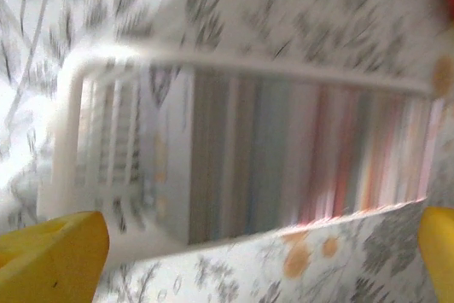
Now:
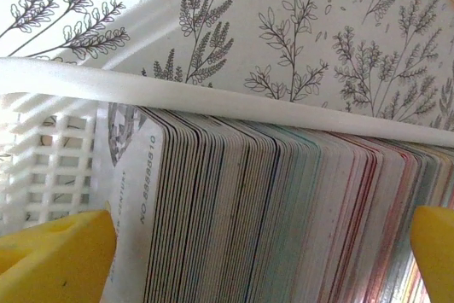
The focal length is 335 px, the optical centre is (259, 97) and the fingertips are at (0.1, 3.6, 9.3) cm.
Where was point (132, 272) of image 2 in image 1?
[180, 165]
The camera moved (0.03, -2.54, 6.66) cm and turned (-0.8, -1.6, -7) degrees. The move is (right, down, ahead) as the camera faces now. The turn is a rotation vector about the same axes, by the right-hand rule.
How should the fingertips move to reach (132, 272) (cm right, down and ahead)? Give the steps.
In image 1: (180, 165)
Lens distortion: small
With the camera's turn undone = (180, 165) rotated by (0.8, 1.6, 7) degrees = (183, 150)
Parallax in y = 150 − 272 = -122 px
Pixels from centre = 150 − 97 = 53 px
Depth = (focal length × move down − pixels from centre × move ahead) / parallax = (335 × (-2.54) − 53 × 6.66) / (-122) = (-850.9 − 352.98) / (-122) = -1203.88 / (-122) = 9.9 cm
Right of the camera = (x − centre x) × depth / focal length = (132 − 259) × 9.9 / 335 = -3.8 cm
Down from the camera = (y − centre y) × depth / focal length = (272 − 97) × 9.9 / 335 = 5.2 cm
From the fingertips = (right, down, depth) − fingertips = (-3.8, 5.2, 9.9) − (0.1, 3.6, 9.3) = (-3.9, 1.6, 0.6) cm
Between the fingers? maybe
